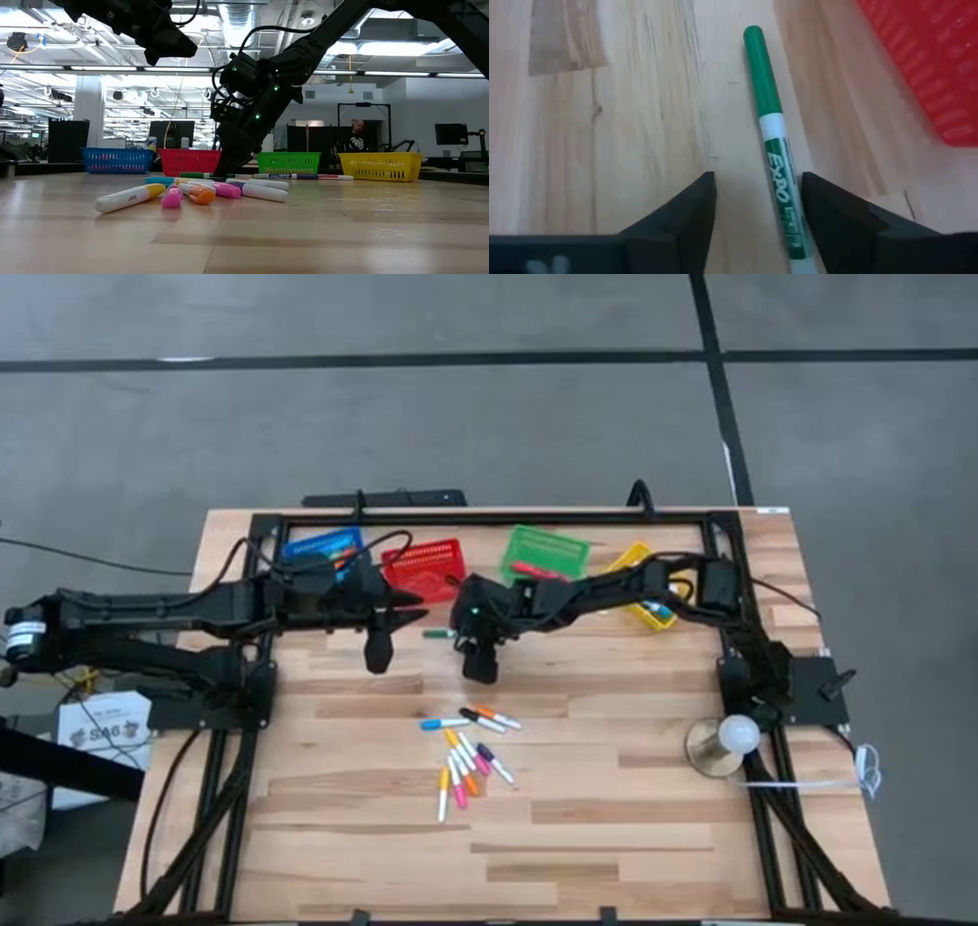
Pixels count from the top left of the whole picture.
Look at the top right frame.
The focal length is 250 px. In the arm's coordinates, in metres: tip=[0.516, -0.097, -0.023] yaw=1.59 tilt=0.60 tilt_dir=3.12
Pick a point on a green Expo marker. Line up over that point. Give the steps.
Green Expo marker: at (773, 152)
Spot straight below the gripper: (757, 180)
Error right in the image ≈ 0.003 m
Error up in the image ≈ 0.009 m
Image right, in the arm's axes = (cos(yaw), sin(yaw)) = (cos(1.59), sin(1.59)) = (-0.019, 1.000)
Image up, in the arm's axes = (-sin(yaw), cos(yaw)) = (-1.000, -0.019)
Move = error right * image right + error up * image up = 0.003 * (-0.019, 1.000) + 0.009 * (-1.000, -0.019) = (-0.009, 0.003) m
Goal = tip + move = (0.516, -0.097) + (-0.009, 0.003) = (0.507, -0.094) m
Distance to move = sqrt((-0.009)^2 + 0.003^2) = 0.009 m
Lined up before the move (within 0.02 m)? 0.009 < 0.02, so yes
